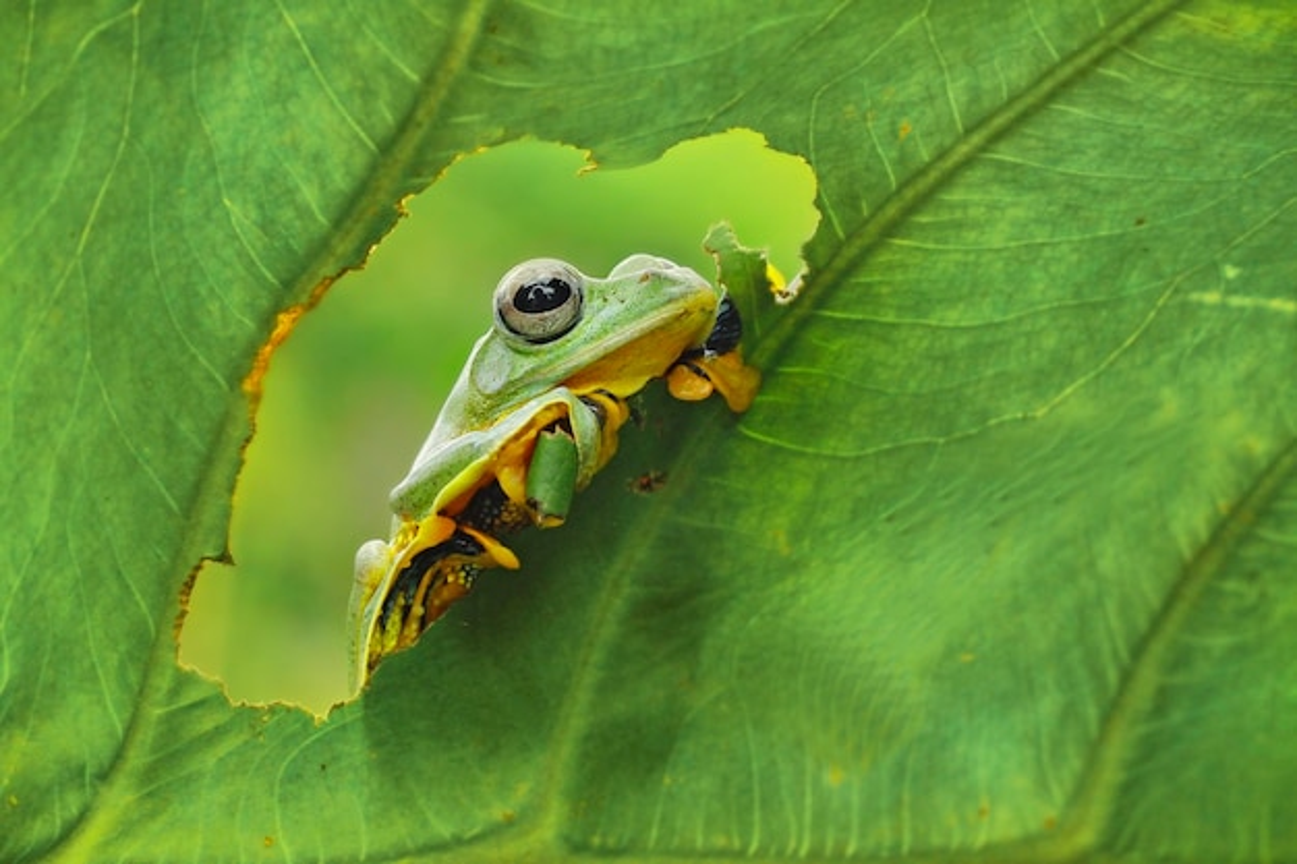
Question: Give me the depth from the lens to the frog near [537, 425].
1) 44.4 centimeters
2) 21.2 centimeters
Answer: 2

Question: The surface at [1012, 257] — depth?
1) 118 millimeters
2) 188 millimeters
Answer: 2

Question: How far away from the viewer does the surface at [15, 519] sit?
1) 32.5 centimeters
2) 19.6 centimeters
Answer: 2

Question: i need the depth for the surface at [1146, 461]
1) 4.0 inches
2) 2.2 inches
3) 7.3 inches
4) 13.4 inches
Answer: 3

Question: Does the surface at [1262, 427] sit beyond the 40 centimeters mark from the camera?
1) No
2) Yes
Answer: 1

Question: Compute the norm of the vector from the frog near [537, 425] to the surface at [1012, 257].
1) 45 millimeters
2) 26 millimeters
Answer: 1

